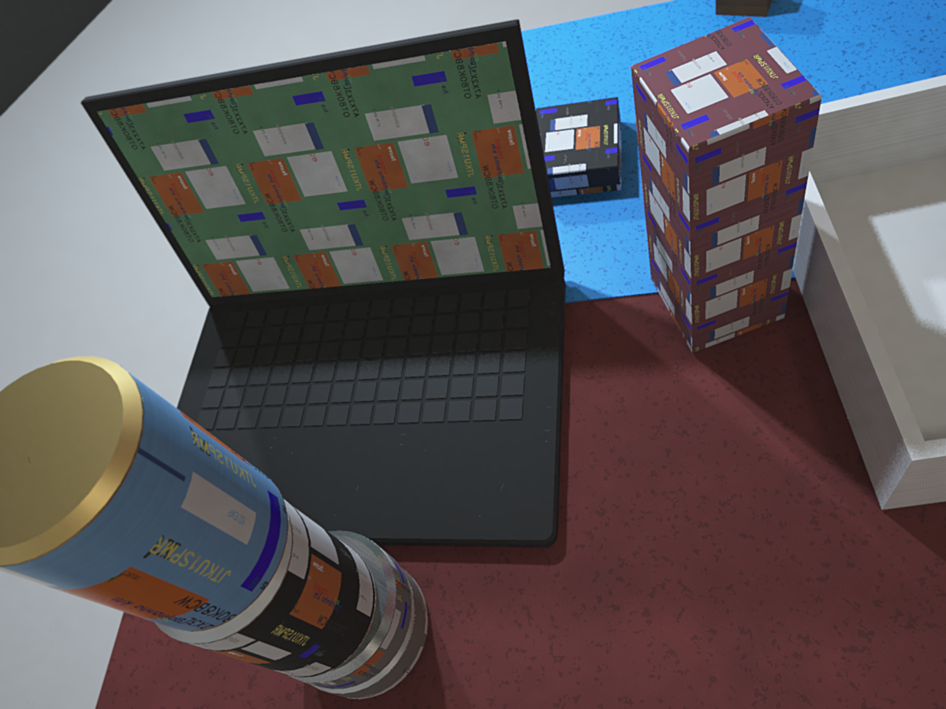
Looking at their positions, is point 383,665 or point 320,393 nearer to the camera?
point 383,665

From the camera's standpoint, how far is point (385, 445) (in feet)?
1.731

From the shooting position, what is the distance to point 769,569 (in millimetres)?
432

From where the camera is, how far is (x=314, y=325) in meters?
0.602

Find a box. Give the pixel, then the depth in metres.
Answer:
[724,177], 0.378 metres

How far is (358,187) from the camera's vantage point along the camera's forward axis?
0.534 metres

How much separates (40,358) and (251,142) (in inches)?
61.53

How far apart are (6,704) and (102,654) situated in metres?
0.197

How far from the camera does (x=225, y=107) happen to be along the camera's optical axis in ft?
1.649

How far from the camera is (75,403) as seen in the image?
0.799 feet

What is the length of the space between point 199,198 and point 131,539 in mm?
384

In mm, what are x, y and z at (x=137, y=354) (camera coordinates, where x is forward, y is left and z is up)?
(1710, 782, 1)

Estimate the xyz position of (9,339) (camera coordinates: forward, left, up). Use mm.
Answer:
(1854, 1170, 39)

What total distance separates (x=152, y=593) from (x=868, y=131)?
0.524 metres

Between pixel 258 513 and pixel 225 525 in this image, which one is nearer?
pixel 225 525

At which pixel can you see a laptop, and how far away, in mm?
[370, 279], 596 mm

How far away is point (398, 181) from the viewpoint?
0.525 metres

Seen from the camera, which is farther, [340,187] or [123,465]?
[340,187]

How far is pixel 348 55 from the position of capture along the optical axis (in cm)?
46.3
